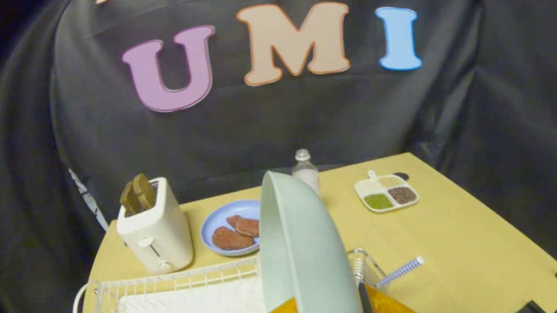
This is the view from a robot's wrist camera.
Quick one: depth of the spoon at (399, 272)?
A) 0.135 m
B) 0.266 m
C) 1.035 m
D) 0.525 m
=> B
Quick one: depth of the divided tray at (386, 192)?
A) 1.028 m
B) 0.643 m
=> B
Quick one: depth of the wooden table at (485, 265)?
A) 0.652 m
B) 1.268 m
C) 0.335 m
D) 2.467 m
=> C
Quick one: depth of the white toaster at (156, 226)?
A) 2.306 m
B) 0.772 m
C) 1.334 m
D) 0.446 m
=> D
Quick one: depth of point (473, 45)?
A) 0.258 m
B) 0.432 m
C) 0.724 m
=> C
